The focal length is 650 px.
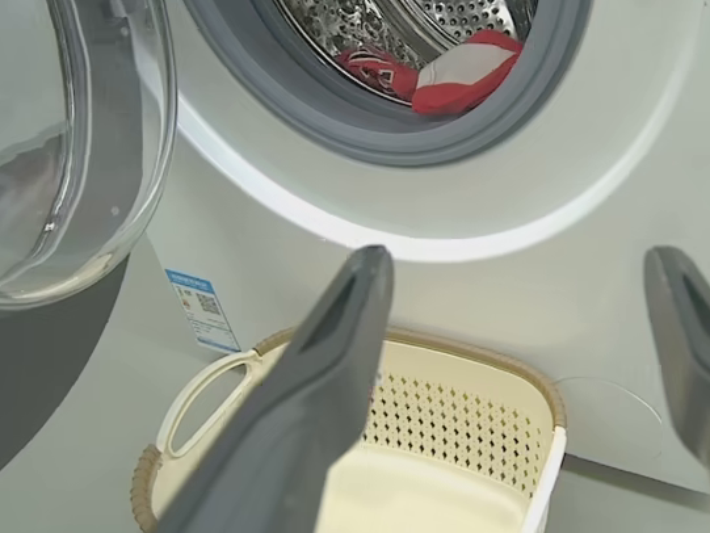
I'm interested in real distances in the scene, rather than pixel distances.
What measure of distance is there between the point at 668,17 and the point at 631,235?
140 millimetres

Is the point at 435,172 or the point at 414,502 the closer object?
the point at 435,172

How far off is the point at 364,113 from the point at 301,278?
0.17 m

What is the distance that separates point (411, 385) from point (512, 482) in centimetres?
12.6

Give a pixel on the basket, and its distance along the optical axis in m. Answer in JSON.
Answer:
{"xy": [440, 419], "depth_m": 0.589}

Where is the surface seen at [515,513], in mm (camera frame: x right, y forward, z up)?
(139, 551, -218)

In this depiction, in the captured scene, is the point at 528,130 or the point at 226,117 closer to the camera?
the point at 528,130

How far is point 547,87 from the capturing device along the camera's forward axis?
0.40m

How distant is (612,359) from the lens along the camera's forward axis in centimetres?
47.4

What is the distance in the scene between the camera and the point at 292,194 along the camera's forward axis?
1.891ft

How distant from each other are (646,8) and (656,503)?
0.43 meters

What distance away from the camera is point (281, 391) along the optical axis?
0.272 feet

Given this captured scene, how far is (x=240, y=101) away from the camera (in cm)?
55.6

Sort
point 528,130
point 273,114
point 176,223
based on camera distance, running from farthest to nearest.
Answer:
1. point 176,223
2. point 273,114
3. point 528,130

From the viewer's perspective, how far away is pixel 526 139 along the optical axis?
0.43m

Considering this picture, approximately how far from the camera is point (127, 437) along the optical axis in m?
0.73

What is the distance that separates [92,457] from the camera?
0.72m

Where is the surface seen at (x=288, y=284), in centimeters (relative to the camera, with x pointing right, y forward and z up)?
(-6.1, 62.6, -1.6)
